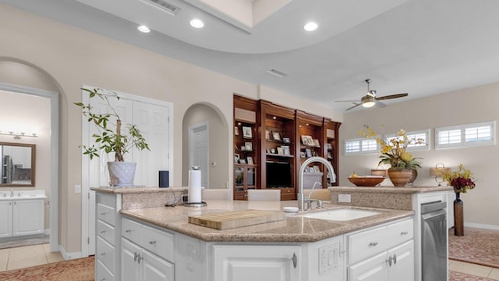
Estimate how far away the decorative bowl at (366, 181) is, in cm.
230.7
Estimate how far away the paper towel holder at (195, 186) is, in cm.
220.3
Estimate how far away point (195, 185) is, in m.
2.21
